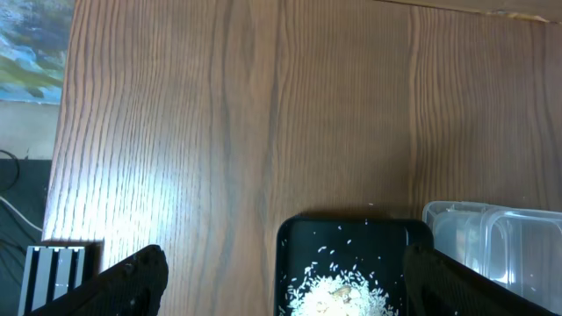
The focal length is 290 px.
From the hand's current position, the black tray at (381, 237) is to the right.
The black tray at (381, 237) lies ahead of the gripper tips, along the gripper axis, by 22 centimeters.
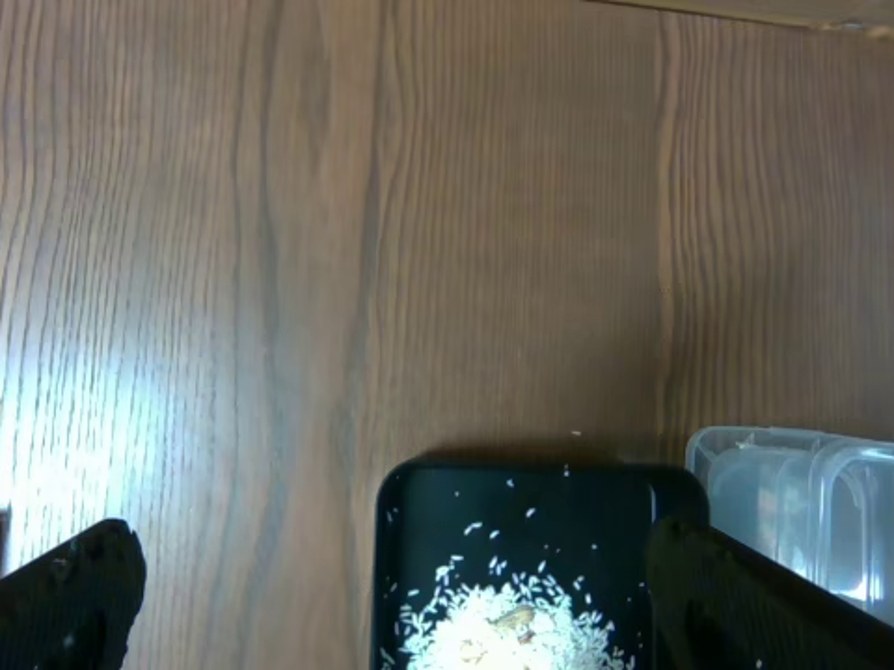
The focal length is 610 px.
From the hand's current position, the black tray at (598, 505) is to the right.
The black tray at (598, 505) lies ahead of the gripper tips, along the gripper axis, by 22 centimeters.
